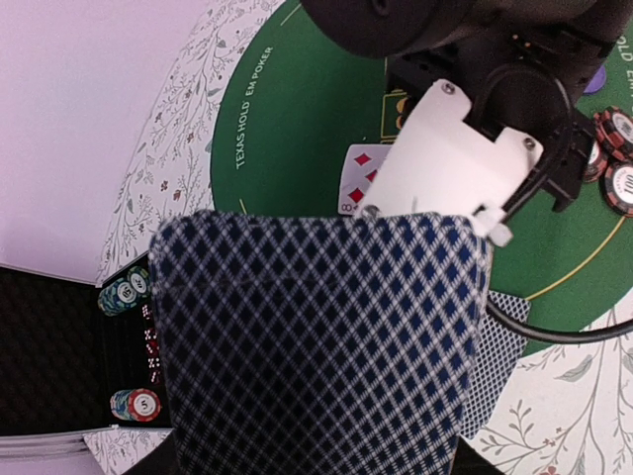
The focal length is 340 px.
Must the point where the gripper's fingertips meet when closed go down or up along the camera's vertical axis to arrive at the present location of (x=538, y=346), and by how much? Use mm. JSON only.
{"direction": "down", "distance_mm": 21}

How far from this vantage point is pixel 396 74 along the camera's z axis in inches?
5.57

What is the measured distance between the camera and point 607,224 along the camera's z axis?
0.163 m

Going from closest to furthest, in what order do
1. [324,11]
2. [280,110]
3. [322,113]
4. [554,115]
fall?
[324,11], [554,115], [322,113], [280,110]

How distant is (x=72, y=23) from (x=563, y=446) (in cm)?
71.9

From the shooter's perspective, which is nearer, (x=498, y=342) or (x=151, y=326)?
(x=498, y=342)

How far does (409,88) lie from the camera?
0.140 m

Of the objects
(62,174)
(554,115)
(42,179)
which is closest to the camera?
(554,115)

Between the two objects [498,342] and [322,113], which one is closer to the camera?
[498,342]

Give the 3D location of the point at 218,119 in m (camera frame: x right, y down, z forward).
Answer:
(-0.118, -0.140, 0.388)

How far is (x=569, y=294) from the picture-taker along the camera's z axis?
17.0 centimetres

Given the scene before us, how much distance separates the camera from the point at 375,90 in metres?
0.278

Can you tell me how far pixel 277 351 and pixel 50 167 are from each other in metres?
0.527

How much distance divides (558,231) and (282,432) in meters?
0.212

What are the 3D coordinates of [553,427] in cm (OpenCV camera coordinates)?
(15.5, 12.6, 15.5)

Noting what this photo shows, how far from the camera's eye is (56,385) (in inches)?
11.81

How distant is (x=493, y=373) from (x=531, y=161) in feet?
0.454

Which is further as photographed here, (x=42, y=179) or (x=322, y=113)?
(x=42, y=179)

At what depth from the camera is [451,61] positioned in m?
0.129

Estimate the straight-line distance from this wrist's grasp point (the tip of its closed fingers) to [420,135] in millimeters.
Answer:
101

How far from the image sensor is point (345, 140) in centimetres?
28.4

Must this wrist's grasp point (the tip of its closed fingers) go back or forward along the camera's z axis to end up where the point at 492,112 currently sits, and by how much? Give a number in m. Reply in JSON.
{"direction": "forward", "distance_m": 0.023}

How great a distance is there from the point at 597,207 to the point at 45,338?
1.833ft

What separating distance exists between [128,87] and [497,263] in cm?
56.2

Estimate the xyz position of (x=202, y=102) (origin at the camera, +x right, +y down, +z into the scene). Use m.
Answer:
(-0.153, -0.179, 0.423)

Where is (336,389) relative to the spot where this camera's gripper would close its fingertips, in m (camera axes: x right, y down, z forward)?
(0.004, -0.025, -0.039)

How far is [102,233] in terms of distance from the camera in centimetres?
49.3
